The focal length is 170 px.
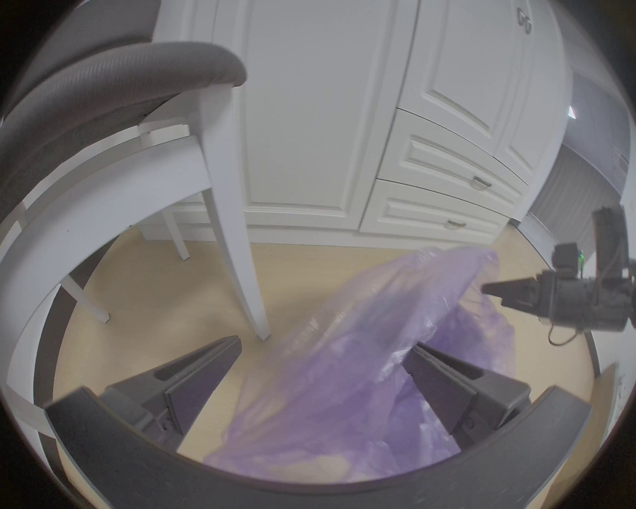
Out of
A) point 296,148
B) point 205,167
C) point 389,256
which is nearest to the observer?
point 205,167

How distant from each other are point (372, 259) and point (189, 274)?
0.589 meters

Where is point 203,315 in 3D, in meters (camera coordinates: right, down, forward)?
(-0.283, 0.150, 0.363)

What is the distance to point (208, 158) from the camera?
0.310 ft

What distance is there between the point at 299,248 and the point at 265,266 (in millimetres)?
131

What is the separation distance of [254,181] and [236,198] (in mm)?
316

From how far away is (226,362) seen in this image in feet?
0.251

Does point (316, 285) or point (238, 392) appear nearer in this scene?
point (238, 392)

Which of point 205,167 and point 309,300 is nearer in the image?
point 205,167

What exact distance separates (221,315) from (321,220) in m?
0.374

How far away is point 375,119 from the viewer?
31.0cm

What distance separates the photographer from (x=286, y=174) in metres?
0.395

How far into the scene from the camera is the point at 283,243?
570 mm

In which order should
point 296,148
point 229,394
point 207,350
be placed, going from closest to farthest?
point 207,350, point 229,394, point 296,148

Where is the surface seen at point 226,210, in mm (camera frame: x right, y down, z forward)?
(-75, -36, 128)

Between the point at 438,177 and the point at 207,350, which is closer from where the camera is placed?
the point at 207,350

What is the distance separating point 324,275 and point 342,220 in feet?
0.571

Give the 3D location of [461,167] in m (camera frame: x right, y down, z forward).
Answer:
(0.434, -0.262, 0.385)

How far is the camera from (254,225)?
50.5 centimetres

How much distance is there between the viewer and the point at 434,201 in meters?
0.475

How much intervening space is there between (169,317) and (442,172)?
0.841m

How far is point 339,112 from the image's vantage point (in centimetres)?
29.9

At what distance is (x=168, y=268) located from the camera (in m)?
0.432
